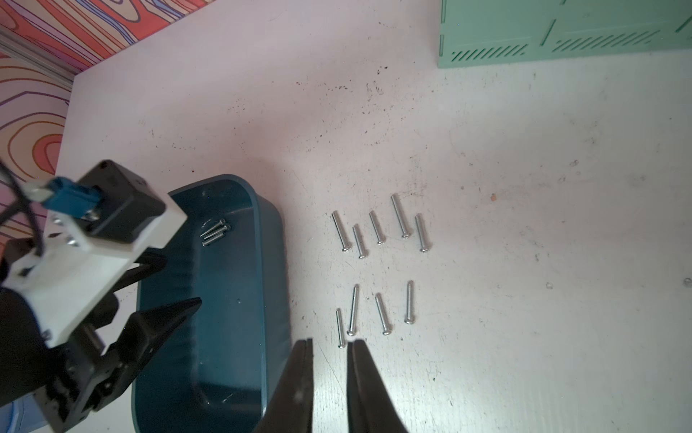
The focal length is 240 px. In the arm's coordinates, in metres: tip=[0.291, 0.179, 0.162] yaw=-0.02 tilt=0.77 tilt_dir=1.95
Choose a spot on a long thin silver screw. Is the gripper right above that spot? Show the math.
Long thin silver screw: at (378, 296)
Spot straight below the gripper: (393, 309)
Gap right in the picture ≈ -0.013 m
Gap up in the picture ≈ 0.011 m
Picture right, in the arm's axes = (cos(yaw), sin(yaw)) = (cos(-0.02), sin(-0.02)) = (1.000, -0.020)
Picture up, in the arm's axes = (-sin(yaw), cos(yaw)) = (0.020, 1.000)
Move = gap right * picture right + gap up * picture up = -0.013 * (1.000, -0.020) + 0.011 * (0.020, 1.000) = (-0.013, 0.011) m
Goal = tip + move = (0.291, 0.179) + (-0.013, 0.011) = (0.278, 0.190) m
Length of the move = sqrt((-0.013)^2 + 0.011^2) = 0.017 m
Lined up (within 0.02 m)? 0.017 < 0.02, so yes
